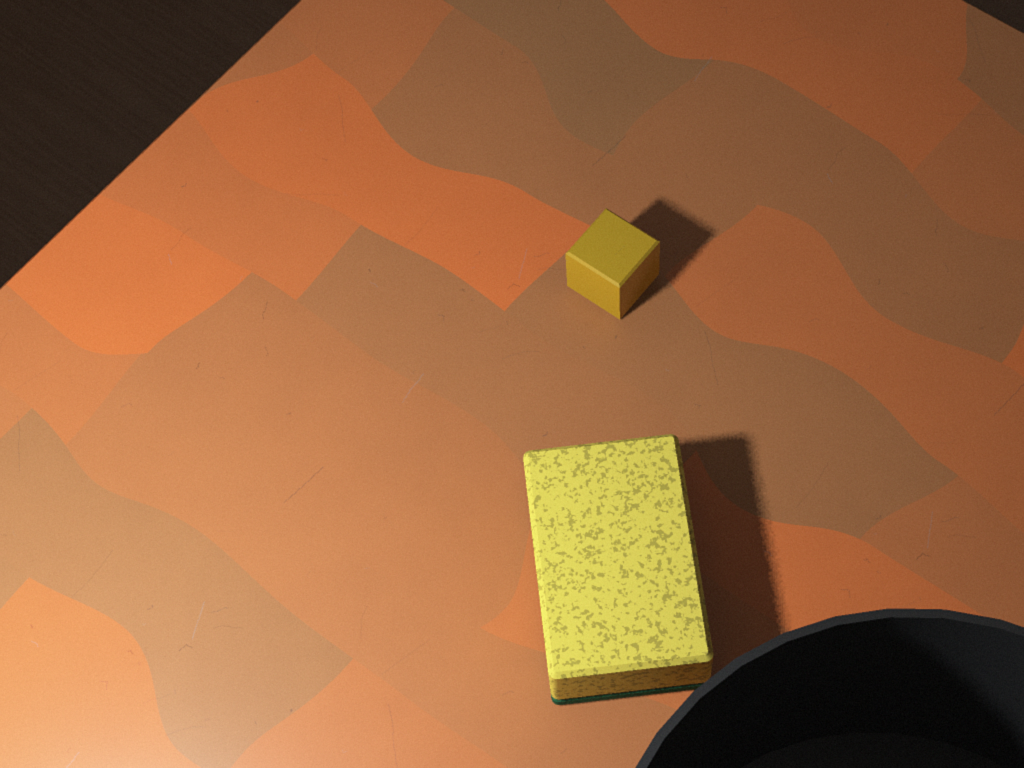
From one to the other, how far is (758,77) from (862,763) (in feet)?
1.033

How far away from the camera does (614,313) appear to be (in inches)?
30.32

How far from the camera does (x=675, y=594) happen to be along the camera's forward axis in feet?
2.228

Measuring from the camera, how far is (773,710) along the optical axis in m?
0.637

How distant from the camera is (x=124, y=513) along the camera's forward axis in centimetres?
74.3

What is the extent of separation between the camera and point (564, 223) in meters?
0.796

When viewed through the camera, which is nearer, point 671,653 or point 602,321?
point 671,653

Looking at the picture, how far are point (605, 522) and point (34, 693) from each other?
0.229 metres

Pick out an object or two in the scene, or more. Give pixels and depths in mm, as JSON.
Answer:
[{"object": "sponge", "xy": [617, 570], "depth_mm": 685}]

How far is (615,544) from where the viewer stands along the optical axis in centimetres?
69.0

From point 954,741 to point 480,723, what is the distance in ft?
0.571

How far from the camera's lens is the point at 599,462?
0.706 m

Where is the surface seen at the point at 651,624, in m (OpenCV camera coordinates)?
(0.051, 0.088, 0.674)

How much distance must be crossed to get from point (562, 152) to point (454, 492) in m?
0.169

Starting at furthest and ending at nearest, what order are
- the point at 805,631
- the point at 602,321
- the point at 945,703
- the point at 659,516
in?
the point at 602,321, the point at 659,516, the point at 945,703, the point at 805,631

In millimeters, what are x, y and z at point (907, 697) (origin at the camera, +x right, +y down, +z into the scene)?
(138, 109, 646)

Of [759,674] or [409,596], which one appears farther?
[409,596]

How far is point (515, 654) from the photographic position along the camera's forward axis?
706 mm
